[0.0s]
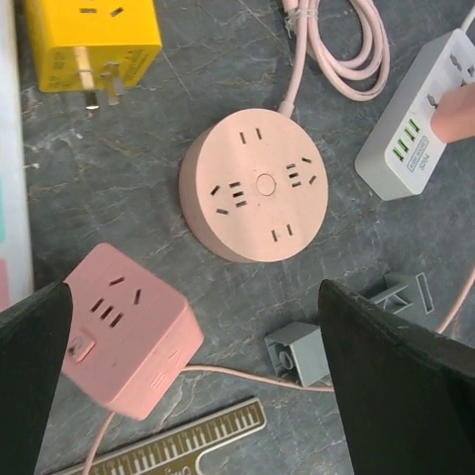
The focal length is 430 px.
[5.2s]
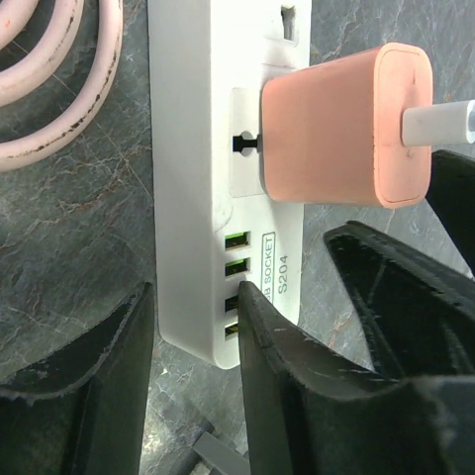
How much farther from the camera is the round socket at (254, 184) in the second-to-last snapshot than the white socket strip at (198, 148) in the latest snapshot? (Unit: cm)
14.0 cm.
